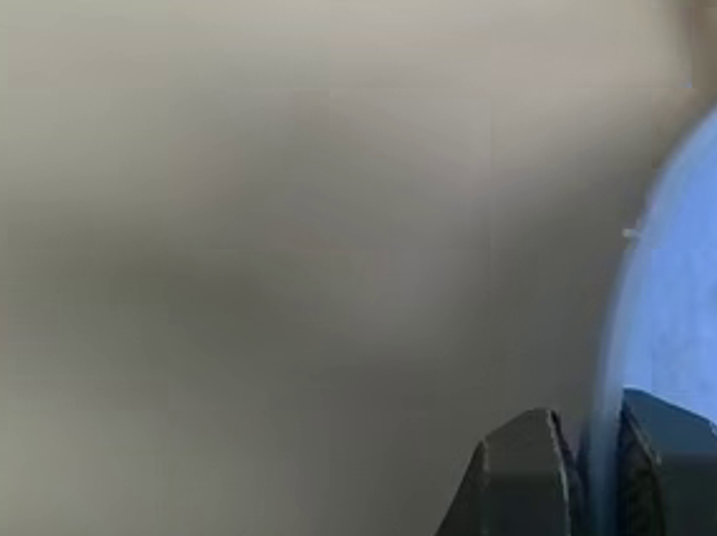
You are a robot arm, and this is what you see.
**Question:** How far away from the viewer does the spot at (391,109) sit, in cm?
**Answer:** I'd estimate 17.6 cm.

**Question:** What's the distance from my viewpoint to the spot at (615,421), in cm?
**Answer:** 8.9 cm.

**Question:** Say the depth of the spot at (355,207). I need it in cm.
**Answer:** 16.2 cm or so.

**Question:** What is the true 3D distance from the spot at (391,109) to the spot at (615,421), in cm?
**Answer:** Approximately 9.7 cm.

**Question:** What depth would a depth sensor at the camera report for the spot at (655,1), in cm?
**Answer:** Estimated at 20.9 cm.

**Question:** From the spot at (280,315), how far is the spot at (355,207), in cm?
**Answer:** roughly 2.4 cm

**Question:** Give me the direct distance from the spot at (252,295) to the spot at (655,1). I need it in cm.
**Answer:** ~11.5 cm

